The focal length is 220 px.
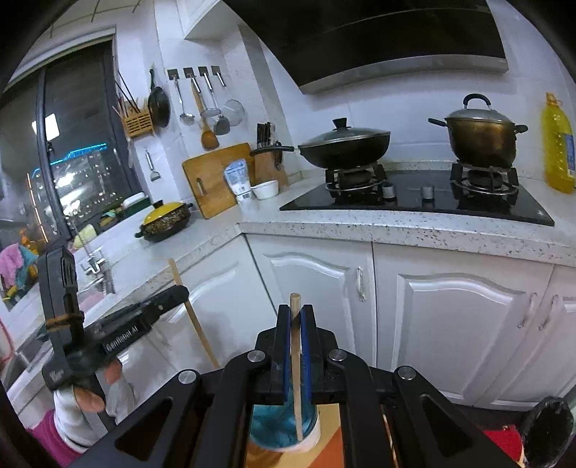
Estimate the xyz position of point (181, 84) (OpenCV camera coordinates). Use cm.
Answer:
(-49.7, -78.5, 69.8)

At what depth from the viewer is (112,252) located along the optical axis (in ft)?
2.677

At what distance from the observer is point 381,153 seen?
601mm

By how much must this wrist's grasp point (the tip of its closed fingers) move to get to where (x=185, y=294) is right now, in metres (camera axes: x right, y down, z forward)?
(-0.112, 0.004, 0.085)

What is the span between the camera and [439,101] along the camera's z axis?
547 millimetres

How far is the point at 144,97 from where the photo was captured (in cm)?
72.2

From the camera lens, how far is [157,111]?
0.724 meters

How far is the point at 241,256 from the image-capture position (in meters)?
0.764

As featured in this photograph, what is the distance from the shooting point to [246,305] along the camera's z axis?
80.9cm

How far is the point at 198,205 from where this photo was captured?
86.8cm

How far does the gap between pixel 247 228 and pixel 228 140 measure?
0.583 meters

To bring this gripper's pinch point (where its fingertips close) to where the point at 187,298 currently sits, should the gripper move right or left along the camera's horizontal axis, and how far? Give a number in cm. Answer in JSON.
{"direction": "left", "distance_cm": 11.1}

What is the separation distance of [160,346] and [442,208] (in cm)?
82.6

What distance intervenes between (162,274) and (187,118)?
0.712 meters

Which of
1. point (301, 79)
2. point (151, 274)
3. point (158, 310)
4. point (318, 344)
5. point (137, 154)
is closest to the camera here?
point (318, 344)

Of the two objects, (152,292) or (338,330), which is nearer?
(152,292)

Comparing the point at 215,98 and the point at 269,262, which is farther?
the point at 215,98

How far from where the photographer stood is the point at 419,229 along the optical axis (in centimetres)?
35.7

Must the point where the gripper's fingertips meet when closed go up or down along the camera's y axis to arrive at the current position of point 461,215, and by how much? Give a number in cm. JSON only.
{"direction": "up", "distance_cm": 12.0}

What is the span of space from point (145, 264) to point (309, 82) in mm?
954

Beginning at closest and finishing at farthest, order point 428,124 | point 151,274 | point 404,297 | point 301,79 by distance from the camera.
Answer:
point 404,297 < point 151,274 < point 428,124 < point 301,79

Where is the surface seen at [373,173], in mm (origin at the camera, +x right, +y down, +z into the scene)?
(291, -288, 701)

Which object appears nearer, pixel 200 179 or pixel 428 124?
pixel 428 124

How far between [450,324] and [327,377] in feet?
1.751

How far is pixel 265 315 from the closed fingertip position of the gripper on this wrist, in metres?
0.796

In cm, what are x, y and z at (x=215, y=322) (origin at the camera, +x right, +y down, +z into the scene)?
(-25.6, 22.6, 70.6)

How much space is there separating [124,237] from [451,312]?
1.293 metres
